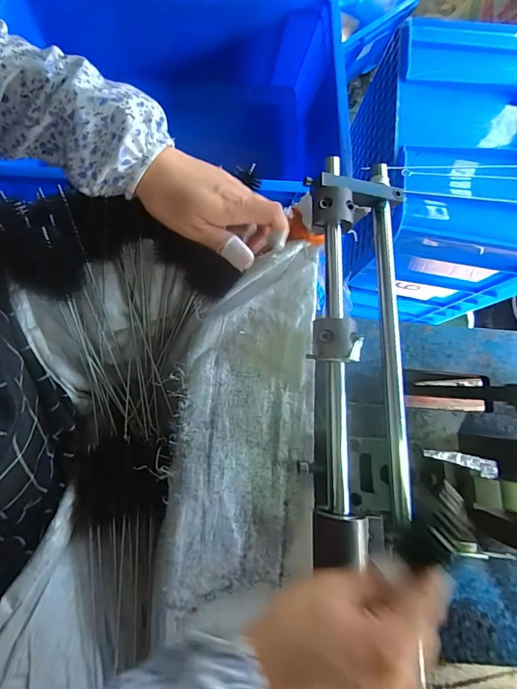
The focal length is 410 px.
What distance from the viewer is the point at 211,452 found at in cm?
44.1

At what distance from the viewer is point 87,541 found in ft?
1.54

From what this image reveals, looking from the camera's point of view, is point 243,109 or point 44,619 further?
point 243,109

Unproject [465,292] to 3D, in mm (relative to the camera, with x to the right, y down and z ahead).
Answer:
(360, -111, 776)

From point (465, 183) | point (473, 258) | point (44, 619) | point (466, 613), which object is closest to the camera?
point (44, 619)

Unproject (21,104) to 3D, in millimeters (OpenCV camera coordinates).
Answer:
(-176, -178, 247)

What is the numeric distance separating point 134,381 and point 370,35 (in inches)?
45.54

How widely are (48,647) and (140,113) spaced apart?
1.515 ft

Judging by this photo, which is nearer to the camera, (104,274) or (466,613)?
(104,274)

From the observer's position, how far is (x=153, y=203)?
28.1 centimetres

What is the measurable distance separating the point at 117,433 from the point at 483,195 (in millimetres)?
573

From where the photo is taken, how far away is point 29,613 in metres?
0.40

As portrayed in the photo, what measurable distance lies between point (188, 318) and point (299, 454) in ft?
0.59

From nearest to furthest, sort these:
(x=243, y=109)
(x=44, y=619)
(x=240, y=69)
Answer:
(x=44, y=619)
(x=240, y=69)
(x=243, y=109)

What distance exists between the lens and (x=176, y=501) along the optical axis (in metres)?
0.43

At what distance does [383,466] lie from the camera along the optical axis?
0.45 m

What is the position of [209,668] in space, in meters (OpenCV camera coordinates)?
(-0.031, 0.161, 0.253)

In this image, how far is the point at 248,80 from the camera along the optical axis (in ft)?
2.64

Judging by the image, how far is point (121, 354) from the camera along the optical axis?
479 mm

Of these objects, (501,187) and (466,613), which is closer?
(466,613)

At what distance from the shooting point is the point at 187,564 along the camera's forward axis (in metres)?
0.43

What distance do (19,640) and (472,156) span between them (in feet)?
2.48

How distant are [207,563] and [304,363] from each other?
0.21 m
